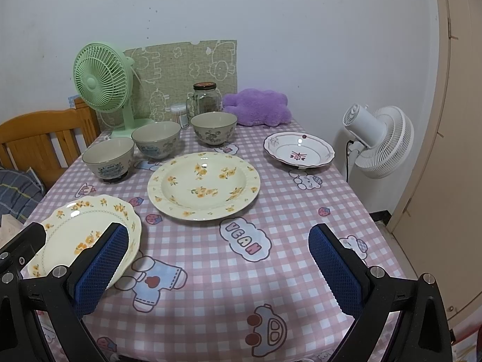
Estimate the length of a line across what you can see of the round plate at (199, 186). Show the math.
Physical size ≈ 20.1 cm
Opposite edges: (147, 186), (260, 186)
Apparent size = 260 - 147 = 113 px
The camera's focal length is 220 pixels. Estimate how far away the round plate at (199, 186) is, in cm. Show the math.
Depth = focal length × physical size / apparent size = 220 × 20.1 / 113 = 39.1 cm
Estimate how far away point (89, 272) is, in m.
0.066
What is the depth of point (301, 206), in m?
0.362
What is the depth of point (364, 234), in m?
0.287
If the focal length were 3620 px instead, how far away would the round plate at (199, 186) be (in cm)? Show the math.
Depth = focal length × physical size / apparent size = 3620 × 20.1 / 113 = 643.9 cm
